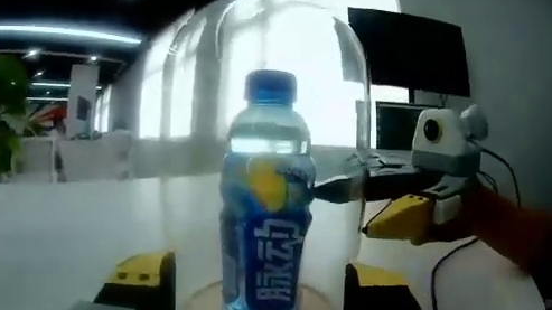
1. If an outpainting tool extended the scene outward past the blue Mizone bottle at (270,169), away from the dark monitor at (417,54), which border would grow, left or right?
Left
2. To pass between the dark monitor and the blue cap at (267,85) without going around either, which side of the blue cap at (267,85) should the fingers skim past, right or left?
Right
3. Is this statement true or false: the blue Mizone bottle at (270,169) is larger than the blue cap at (267,85) in real life?
True
4. Would the claim that the blue Mizone bottle at (270,169) is smaller than the blue cap at (267,85) be incorrect for the real objects?
Yes
5. Would the blue Mizone bottle at (270,169) lead if the dark monitor and the blue Mizone bottle at (270,169) got reeled in toward the camera together?
Yes
